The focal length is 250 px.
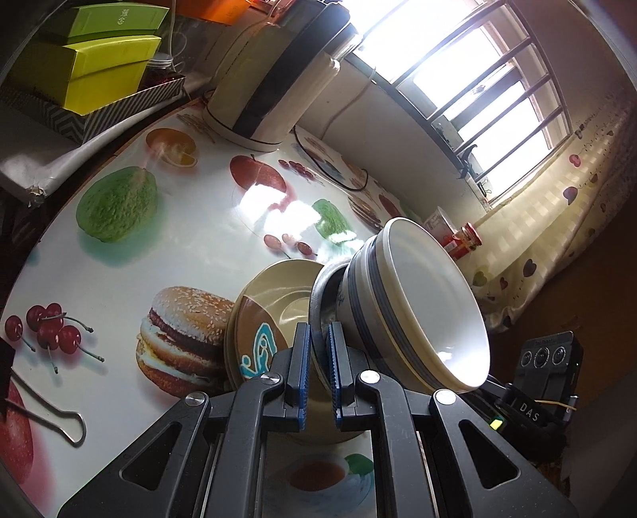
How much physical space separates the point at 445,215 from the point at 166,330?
69.0 cm

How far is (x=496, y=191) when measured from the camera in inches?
26.66

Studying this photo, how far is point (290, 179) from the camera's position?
33.7 cm

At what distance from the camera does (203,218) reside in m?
0.20

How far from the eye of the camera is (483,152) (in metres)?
0.61

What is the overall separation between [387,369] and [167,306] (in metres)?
0.14

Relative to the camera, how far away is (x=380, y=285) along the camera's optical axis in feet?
0.33

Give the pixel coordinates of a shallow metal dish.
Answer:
(325, 295)

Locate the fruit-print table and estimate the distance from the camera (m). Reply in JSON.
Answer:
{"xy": [191, 247], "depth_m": 0.182}

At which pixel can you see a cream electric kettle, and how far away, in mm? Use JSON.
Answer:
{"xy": [275, 80], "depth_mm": 194}

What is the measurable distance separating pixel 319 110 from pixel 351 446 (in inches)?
24.76

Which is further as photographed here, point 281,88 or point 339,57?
point 339,57

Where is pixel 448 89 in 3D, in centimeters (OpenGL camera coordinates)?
(35.9, 48.4, -46.0)

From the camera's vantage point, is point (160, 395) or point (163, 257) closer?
point (160, 395)

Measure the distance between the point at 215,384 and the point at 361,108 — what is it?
0.61 metres

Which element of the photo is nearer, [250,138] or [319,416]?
[319,416]

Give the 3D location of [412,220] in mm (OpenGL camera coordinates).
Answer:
(274, 134, -655)

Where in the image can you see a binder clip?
(52, 418)

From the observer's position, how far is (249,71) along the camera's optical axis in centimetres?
23.2

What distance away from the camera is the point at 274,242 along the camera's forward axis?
0.25 meters

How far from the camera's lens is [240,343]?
13.4 centimetres
